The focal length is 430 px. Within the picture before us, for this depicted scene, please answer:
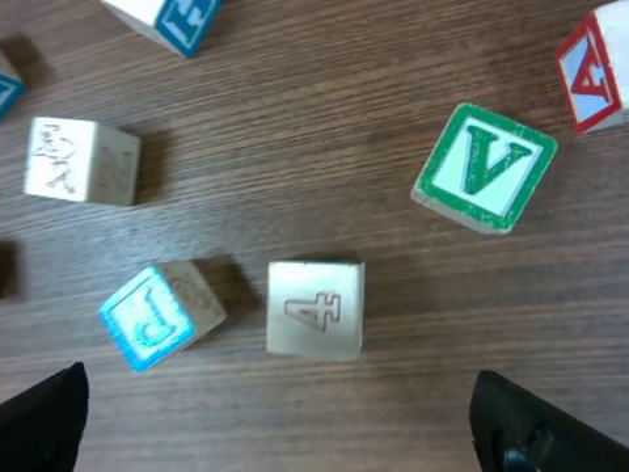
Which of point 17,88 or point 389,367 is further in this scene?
point 17,88

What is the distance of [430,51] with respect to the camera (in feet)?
0.528

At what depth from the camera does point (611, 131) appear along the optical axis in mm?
151

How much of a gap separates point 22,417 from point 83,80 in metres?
0.169

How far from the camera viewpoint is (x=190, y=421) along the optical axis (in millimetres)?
178

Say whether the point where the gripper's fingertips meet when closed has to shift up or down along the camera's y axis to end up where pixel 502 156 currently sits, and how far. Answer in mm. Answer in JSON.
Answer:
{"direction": "up", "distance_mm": 58}

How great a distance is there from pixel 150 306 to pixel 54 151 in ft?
0.236

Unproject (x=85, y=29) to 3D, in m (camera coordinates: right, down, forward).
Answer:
(-0.107, -0.096, 0.188)

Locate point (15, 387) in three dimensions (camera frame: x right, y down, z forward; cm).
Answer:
(-14.6, 7.4, 19.5)

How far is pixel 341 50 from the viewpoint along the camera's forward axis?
0.167 meters

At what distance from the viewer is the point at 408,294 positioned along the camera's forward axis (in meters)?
0.162

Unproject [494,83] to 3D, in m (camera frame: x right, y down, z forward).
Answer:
(0.064, -0.055, 0.157)

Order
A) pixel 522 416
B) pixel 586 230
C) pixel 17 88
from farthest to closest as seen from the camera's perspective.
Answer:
pixel 17 88 → pixel 586 230 → pixel 522 416

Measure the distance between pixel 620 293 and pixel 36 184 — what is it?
8.46 inches

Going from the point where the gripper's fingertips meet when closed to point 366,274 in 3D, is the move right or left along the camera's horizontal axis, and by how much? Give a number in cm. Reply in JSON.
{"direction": "right", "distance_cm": 2.8}

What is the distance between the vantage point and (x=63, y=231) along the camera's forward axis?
0.622ft

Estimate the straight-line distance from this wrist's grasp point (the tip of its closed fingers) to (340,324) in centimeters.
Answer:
4.4

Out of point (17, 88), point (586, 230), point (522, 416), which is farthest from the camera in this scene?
point (17, 88)

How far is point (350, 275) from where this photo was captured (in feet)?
0.443

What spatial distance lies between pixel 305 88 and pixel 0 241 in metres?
0.166

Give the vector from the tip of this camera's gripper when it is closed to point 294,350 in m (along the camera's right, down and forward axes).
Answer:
(0.001, 0.002, 0.043)

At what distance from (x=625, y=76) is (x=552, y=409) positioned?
0.320 feet

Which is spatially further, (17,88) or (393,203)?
(17,88)

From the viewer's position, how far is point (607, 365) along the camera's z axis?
0.151 m

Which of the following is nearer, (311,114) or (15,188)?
(311,114)

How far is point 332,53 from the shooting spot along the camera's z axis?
6.60 inches

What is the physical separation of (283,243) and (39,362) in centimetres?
13.4
